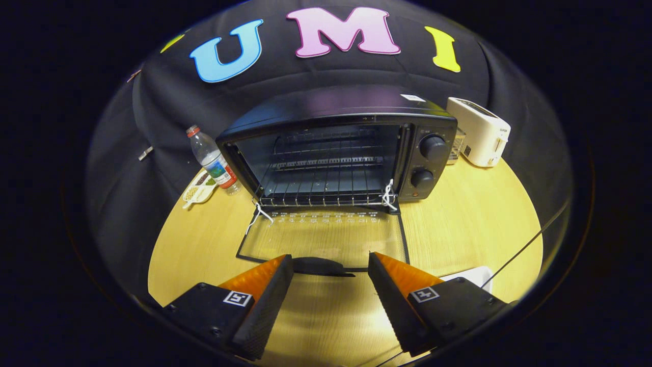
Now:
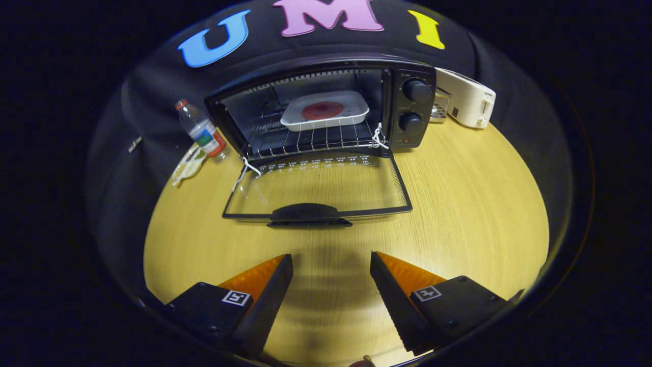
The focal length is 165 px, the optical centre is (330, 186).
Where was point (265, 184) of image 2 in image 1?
[276, 231]
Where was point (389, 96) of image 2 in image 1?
[404, 154]
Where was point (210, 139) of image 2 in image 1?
[222, 172]
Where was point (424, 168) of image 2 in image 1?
[428, 219]
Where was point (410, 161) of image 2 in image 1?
[416, 212]
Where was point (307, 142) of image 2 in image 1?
[319, 198]
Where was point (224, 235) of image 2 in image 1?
[235, 270]
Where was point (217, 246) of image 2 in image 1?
hidden
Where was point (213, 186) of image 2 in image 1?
[223, 219]
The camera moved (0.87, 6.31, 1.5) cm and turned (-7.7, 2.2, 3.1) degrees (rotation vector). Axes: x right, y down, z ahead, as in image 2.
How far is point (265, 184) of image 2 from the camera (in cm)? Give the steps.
Match in image 1: (276, 231)
Lens distortion: too large to triangulate
Depth ≈ 28.9 cm
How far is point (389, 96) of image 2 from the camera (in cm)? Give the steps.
Match in image 1: (404, 154)
Lens distortion: too large to triangulate
Depth ≈ 17.5 cm
